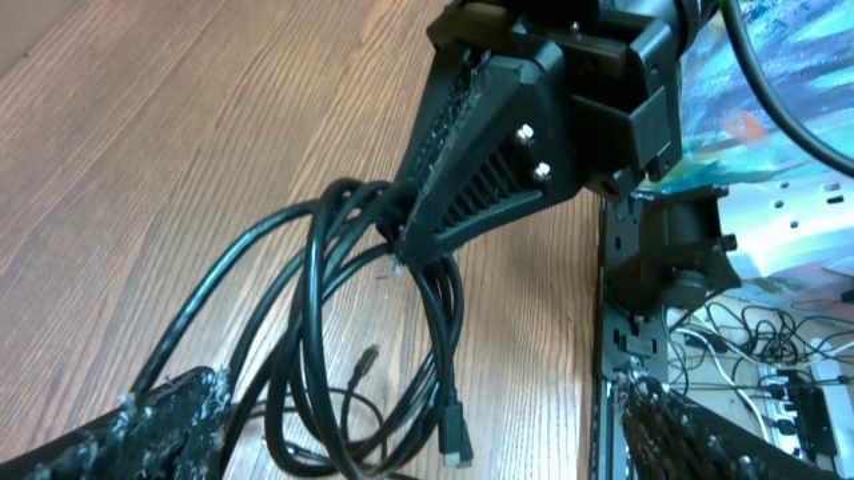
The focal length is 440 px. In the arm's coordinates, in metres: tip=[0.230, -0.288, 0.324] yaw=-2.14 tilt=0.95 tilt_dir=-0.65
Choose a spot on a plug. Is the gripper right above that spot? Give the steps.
Plug: at (455, 442)
Spot straight below the gripper: (379, 452)
Gap right in the picture ≈ 0.027 m
Gap up in the picture ≈ -0.003 m
Picture right, in the arm's axes = (cos(yaw), sin(yaw)) = (cos(-2.14), sin(-2.14)) = (-0.539, -0.842)
Picture up, in the arm's axes = (-sin(yaw), cos(yaw)) = (0.842, -0.539)
Move = gap right * picture right + gap up * picture up = 0.027 * (-0.539, -0.842) + (-0.003) * (0.842, -0.539) = (-0.017, -0.021) m
New position = tip + move = (0.230, -0.288) + (-0.017, -0.021) = (0.213, -0.309) m
Length of the move = sqrt((-0.017)^2 + (-0.021)^2) = 0.027 m
Lined up (within 0.02 m)? 0.027 >= 0.02, so no
